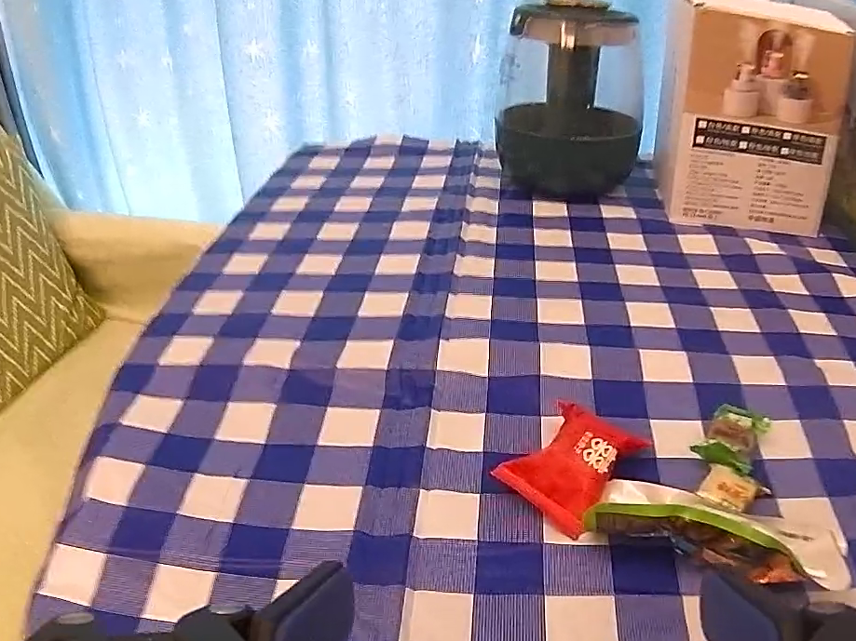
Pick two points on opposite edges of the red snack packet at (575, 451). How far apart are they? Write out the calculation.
Real size ≈ 5.0 cm
Edges: (535, 505), (600, 419)
Size in pixels = √((600 - 535)² + (505 - 419)²) = 108 px
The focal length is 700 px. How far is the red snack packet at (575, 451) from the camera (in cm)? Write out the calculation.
Depth = focal length × real size / size in pixels = 700 × 5.0 / 108 = 32.4 cm
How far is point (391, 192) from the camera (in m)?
0.575
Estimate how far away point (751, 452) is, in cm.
34.2
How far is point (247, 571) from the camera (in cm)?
27.0
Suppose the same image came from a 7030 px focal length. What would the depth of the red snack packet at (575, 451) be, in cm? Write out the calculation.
Depth = focal length × real size / size in pixels = 7030 × 5.0 / 108 = 325.5 cm
